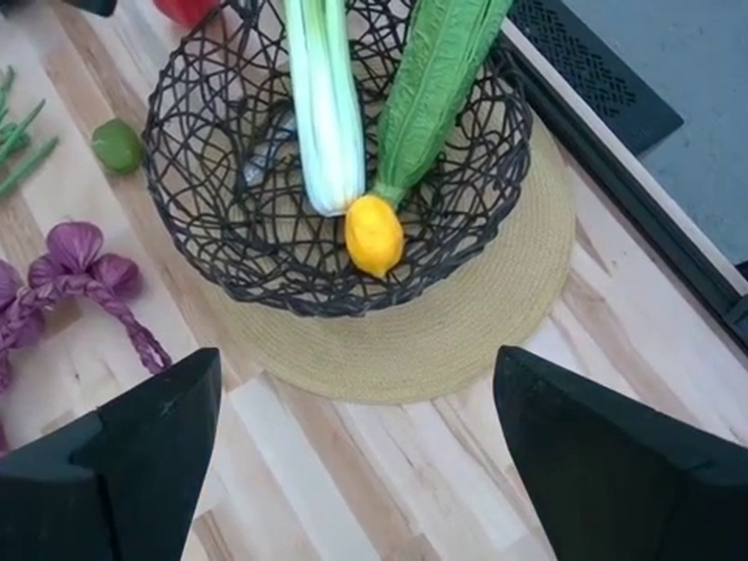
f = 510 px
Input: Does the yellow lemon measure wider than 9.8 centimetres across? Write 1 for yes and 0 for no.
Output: 0
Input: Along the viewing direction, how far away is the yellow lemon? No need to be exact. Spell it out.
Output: Forty-three centimetres.
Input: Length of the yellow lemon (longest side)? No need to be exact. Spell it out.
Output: Seven centimetres.
